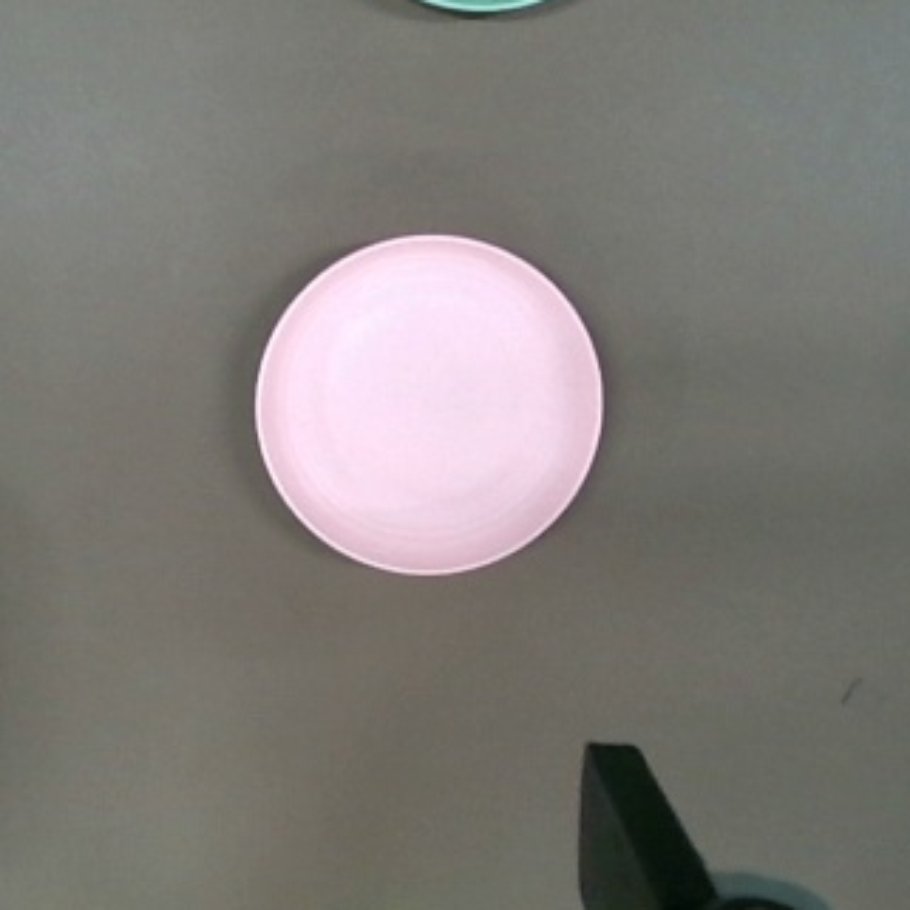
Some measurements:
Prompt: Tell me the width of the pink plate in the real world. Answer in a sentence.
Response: From the image, the width of the pink plate is estimated at 0.203 m.

